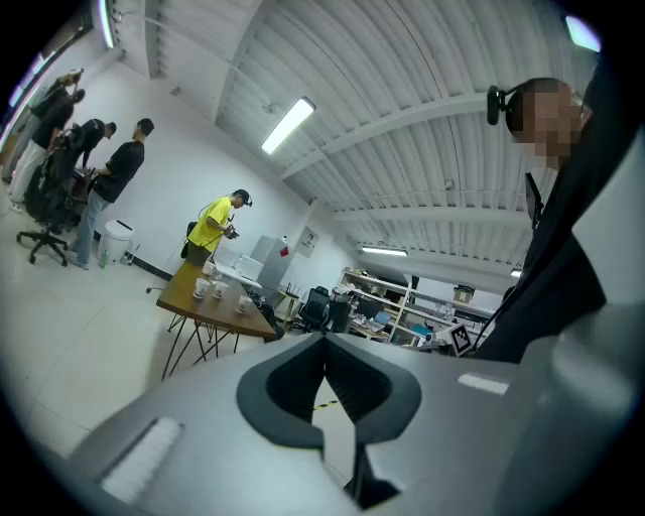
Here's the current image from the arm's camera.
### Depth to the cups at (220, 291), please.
80.4 cm

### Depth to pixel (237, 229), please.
252.1 cm

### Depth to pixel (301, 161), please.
236.0 cm

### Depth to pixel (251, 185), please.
256.7 cm

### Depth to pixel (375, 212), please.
280.3 cm

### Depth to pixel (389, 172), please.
193.2 cm

